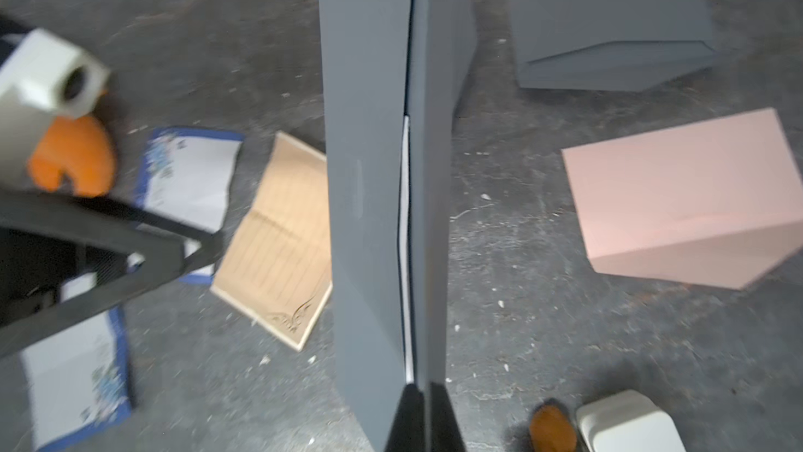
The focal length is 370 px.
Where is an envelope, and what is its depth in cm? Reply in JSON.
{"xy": [623, 31], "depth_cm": 41.8}
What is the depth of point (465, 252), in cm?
38.7
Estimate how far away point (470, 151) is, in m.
0.41
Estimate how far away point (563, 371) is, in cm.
35.6
